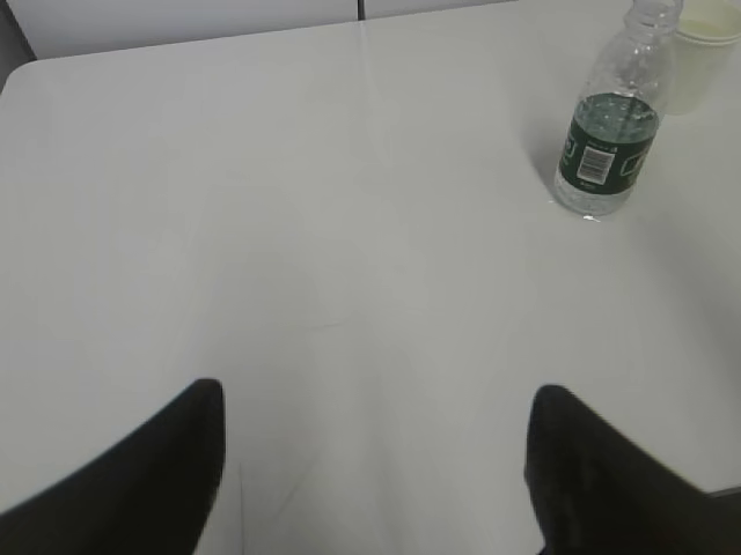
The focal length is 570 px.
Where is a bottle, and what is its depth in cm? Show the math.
Pixel: (608, 133)
Edge pixels: (582, 89), (661, 118)
Span in pixels = √((661 - 582)² + (118 - 89)²) = 84 px
Real span ≈ 5.9 cm
Depth = focal length × real span / span in pixels = 570 × 5.9 / 84 = 40.0 cm
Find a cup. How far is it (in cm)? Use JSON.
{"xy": [706, 64], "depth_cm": 52.0}
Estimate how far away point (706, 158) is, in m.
0.516
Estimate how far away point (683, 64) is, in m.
0.525
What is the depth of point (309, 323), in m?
0.415
